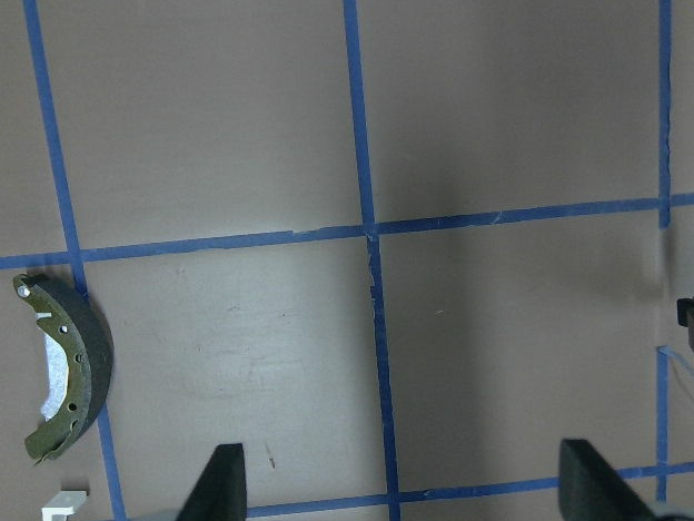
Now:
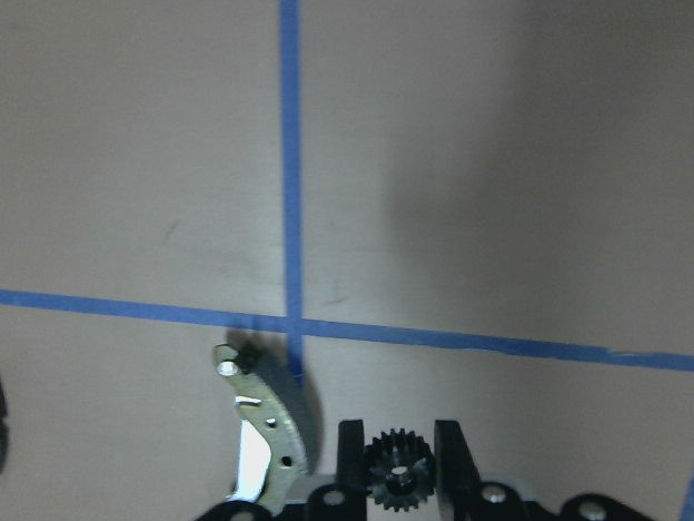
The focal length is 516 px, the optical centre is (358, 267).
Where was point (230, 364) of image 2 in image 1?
[25, 287]
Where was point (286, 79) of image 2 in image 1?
[38, 87]
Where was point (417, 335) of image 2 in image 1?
[161, 247]
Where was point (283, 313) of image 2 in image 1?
[65, 248]
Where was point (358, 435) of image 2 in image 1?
on the gripper
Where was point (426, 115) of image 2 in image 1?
[132, 96]
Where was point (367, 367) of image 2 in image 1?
[132, 278]
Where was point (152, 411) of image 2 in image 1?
out of view
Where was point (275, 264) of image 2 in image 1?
[53, 213]
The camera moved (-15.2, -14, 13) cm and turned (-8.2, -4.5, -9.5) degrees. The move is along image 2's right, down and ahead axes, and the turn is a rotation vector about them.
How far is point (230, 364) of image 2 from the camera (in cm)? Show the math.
Same point in image 1: (25, 287)
Lens distortion: small
With the camera's turn undone = (25, 287) rotated by (8.2, 4.5, 9.5) degrees = (83, 164)
Shift in y = 164 - 364 = -200 px
Pixels from centre = 164 - 267 = -103 px
Depth = (focal length × move down - pixels from centre × move ahead) / shift = (516 × (-14) - (-103) × 13) / (-200) = (-7224 - (-1339)) / (-200) = -5885 / (-200) = 29.4 cm
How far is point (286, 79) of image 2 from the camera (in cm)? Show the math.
Same point in image 1: (38, 87)
Lens distortion: small
With the camera's turn undone = (38, 87) rotated by (8.2, 4.5, 9.5) degrees = (112, -40)
Shift in x = 112 - 286 = -174 px
Pixels from centre = 112 - 358 = -246 px
Depth = (focal length × move right - pixels from centre × move ahead) / shift = (516 × (-15.2) - (-246) × 13) / (-174) = (-7843.2 - (-3198)) / (-174) = -4645.2 / (-174) = 26.7 cm
